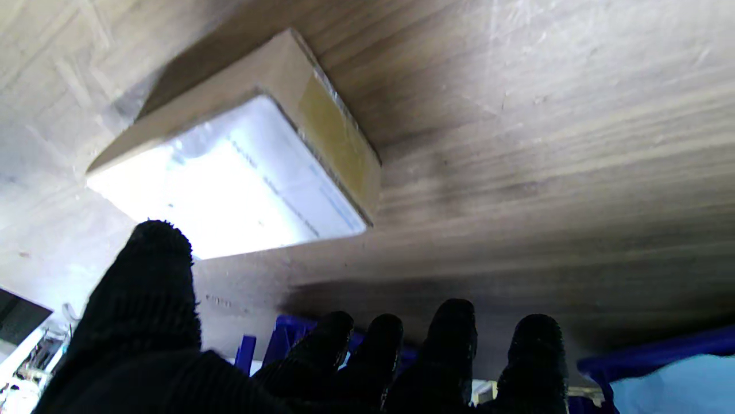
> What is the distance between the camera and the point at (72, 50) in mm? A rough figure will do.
~156 millimetres
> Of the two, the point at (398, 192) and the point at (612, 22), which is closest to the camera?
The point at (612, 22)
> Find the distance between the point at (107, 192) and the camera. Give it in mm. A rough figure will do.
~160 millimetres
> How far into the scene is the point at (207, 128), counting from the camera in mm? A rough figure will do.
~115 millimetres
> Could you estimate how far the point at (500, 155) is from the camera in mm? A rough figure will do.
~154 millimetres
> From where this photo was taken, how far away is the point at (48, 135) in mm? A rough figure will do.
~214 millimetres
